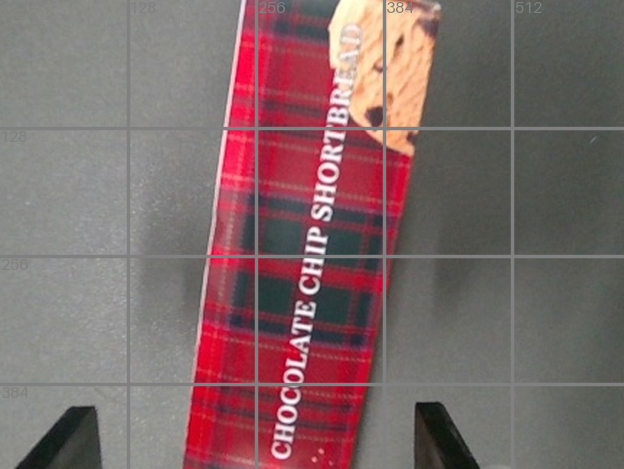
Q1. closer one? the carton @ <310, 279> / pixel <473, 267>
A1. the carton @ <310, 279>

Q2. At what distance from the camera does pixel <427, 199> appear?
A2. 200 millimetres

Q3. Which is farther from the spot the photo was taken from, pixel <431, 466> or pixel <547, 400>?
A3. pixel <547, 400>

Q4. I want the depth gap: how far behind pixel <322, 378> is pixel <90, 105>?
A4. 71 millimetres

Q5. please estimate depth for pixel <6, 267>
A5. 201 millimetres

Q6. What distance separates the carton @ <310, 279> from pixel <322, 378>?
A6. 22 millimetres

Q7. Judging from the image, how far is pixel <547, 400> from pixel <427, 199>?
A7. 90 millimetres

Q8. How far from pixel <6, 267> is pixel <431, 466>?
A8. 162 millimetres

